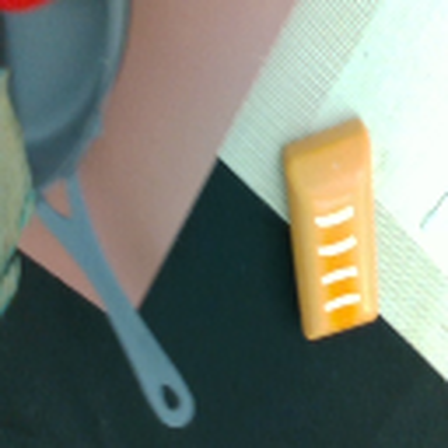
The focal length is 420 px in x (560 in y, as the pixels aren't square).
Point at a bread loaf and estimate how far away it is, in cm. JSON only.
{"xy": [334, 229], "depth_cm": 25.0}
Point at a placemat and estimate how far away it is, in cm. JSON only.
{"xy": [376, 89], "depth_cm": 25.4}
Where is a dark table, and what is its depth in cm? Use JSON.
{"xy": [264, 376], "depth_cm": 31.5}
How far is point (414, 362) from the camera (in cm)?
32.1
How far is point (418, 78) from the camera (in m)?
0.254
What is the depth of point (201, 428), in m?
0.326
